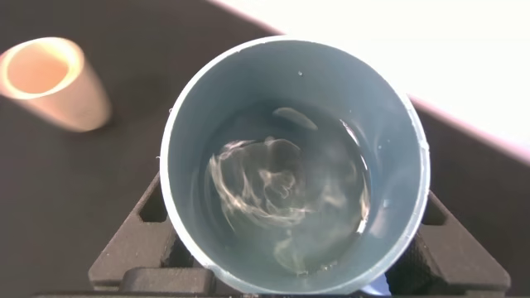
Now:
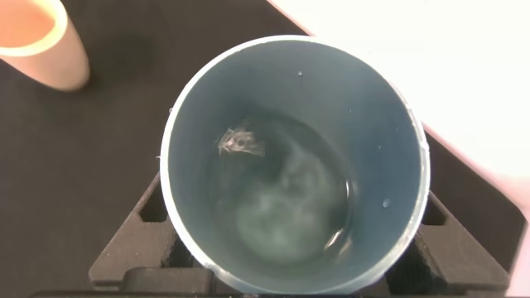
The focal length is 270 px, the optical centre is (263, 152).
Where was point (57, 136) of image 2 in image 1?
[82, 173]
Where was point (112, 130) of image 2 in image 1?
[130, 162]
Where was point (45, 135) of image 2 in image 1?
[71, 172]
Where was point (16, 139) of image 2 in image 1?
[47, 179]
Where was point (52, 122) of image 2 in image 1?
[78, 160]
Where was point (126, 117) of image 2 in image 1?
[142, 149]
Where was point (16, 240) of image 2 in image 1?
[42, 275]
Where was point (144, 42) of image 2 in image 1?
[158, 81]
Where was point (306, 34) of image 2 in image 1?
hidden
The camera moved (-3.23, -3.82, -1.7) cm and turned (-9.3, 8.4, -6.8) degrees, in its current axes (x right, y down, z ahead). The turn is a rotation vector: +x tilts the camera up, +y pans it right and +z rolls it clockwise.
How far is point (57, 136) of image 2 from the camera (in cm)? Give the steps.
Match in image 1: (82, 173)
Lens distortion: small
Corrected for the turn = (82, 173) rotated by (9.3, -8.4, 6.8) degrees = (18, 102)
Disparity in x = 18 - 57 = -39 px
Pixels from centre = 18 - 263 = -245 px
Depth = (focal length × move right - pixels from centre × move ahead) / disparity = (270 × (-3.23) - (-245) × (-1.7)) / (-39) = (-872.1 - 416.5) / (-39) = -1288.6 / (-39) = 33.0 cm
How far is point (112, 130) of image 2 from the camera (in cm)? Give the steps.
Match in image 1: (130, 162)
Lens distortion: small
Corrected for the turn = (130, 162) rotated by (9.3, -8.4, 6.8) degrees = (77, 97)
Disparity in x = 77 - 112 = -35 px
Pixels from centre = 77 - 263 = -186 px
Depth = (focal length × move right - pixels from centre × move ahead) / disparity = (270 × (-3.23) - (-186) × (-1.7)) / (-35) = (-872.1 - 316.2) / (-35) = -1188.3 / (-35) = 34.0 cm
